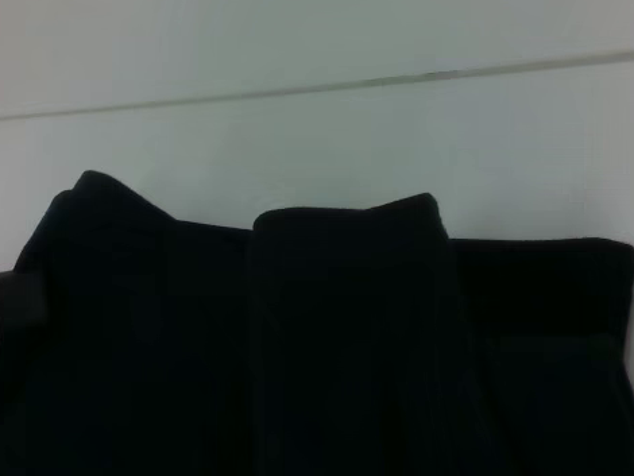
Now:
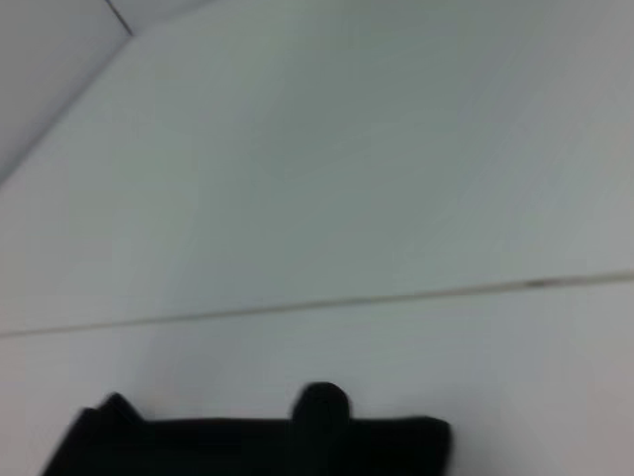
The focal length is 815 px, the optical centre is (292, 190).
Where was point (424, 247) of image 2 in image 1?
[531, 13]
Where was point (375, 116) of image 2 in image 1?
out of view
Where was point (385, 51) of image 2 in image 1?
out of view
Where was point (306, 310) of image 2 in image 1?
[370, 94]
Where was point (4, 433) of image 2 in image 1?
out of view
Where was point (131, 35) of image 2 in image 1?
out of view
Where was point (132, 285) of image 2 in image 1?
[135, 63]
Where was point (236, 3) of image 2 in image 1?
out of view
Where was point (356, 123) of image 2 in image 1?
out of view
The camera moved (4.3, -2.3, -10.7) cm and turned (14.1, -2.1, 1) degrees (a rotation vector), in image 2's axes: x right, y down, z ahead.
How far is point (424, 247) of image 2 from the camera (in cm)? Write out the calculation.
Same point in image 1: (531, 13)
Lens distortion: small
Without the rotation = (531, 13) rotated by (-14.1, 2.1, -1) degrees = (557, 211)
Disparity in x = 557 − 424 = 133 px
Pixels from centre = 557 − 292 = 265 px
Depth = (focal length × move right − pixels from centre × move ahead) / disparity = (815 × 4.3 − 265 × (-10.7)) / 133 = (3504.5 − (-2835.5)) / 133 = 6340 / 133 = 47.7 cm
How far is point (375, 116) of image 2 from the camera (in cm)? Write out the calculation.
Same point in image 1: out of view, so can't triangulate
Estimated depth ≈ 63.3 cm
